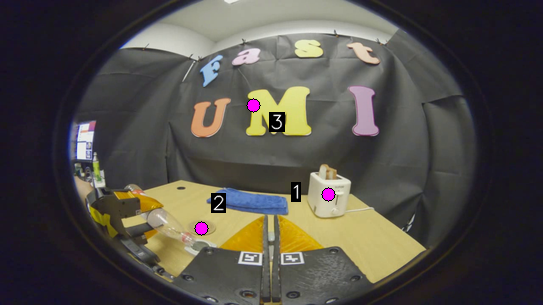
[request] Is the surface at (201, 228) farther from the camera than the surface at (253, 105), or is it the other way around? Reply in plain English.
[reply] The surface at (253, 105) is farther.
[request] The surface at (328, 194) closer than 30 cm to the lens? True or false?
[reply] false
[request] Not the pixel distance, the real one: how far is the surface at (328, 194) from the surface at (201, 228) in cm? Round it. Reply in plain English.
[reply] Approximately 44 cm.
